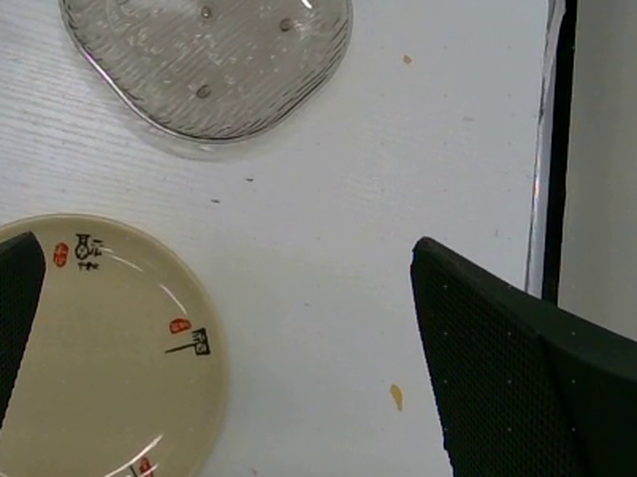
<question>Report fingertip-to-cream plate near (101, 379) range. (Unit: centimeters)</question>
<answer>About 18.4 cm.</answer>
